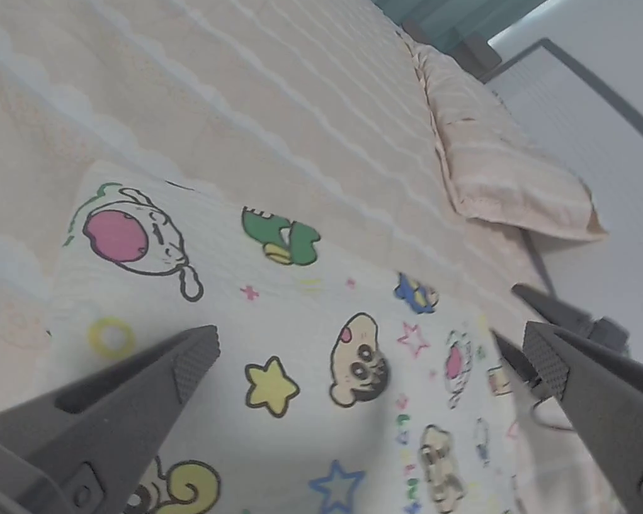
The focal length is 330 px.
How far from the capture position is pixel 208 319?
123 mm

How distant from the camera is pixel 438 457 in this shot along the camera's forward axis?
0.554 feet

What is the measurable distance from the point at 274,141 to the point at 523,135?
0.771m

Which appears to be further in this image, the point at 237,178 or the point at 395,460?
the point at 237,178

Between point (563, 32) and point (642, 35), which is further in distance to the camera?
point (563, 32)

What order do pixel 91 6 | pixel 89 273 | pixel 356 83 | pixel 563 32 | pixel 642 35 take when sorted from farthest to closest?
pixel 563 32
pixel 642 35
pixel 356 83
pixel 91 6
pixel 89 273

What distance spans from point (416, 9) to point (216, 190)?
1.530 meters

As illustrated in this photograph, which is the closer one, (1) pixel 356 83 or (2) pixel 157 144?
(2) pixel 157 144

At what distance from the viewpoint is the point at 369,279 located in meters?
0.205

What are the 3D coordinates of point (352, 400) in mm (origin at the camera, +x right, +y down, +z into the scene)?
(13, 67, 152)

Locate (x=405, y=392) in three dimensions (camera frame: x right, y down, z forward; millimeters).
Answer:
(44, 77, 176)

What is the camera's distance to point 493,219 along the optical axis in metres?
0.525

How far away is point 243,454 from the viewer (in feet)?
0.358

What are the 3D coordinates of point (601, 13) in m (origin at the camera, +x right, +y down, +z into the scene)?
(1.049, -0.857, 0.708)

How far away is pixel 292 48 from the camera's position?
31.0 centimetres

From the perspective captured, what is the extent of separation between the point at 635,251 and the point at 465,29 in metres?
1.317

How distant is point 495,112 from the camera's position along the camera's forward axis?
28.97 inches

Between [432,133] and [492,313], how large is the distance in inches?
13.38

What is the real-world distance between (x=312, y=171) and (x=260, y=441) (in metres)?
0.191

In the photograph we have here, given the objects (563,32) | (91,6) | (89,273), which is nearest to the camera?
(89,273)

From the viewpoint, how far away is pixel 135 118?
0.155m

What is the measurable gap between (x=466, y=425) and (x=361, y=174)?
228 mm

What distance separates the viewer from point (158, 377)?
0.078 metres
